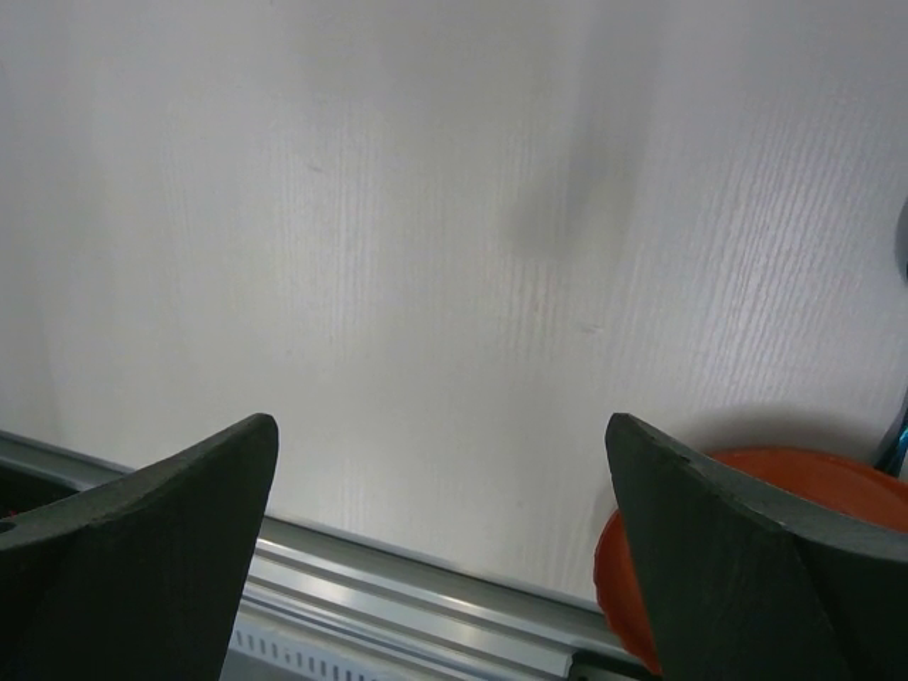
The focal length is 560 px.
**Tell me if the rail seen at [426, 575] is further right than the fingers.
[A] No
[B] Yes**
[A] No

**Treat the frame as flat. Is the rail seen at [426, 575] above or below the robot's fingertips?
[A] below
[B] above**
[A] below

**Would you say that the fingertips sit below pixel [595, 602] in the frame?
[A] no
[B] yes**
[A] no

